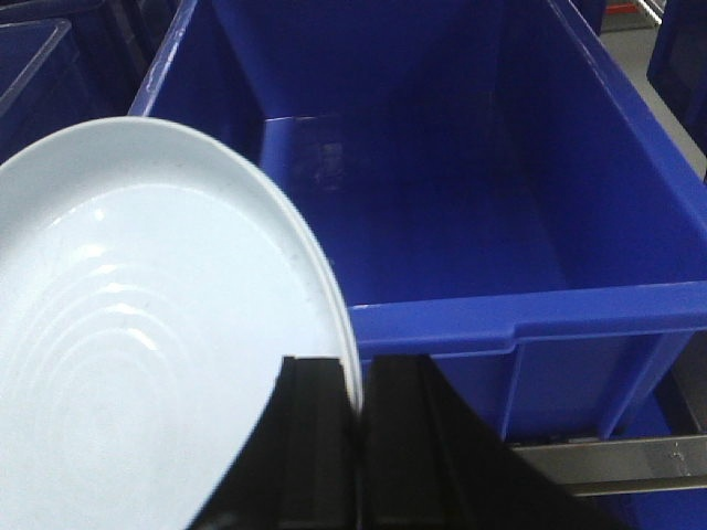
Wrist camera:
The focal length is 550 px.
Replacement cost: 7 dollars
Operator: Say which is nearer to the lens: the deep blue bin near <465, 199> or point <557, 306>.
Robot: point <557, 306>
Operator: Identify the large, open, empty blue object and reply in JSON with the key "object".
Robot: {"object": "bin"}
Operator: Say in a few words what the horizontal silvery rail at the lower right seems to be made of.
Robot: Shiny metal
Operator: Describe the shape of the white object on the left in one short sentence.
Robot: It is round with a smooth, curved rim.
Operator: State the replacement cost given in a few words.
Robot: 7 dollars
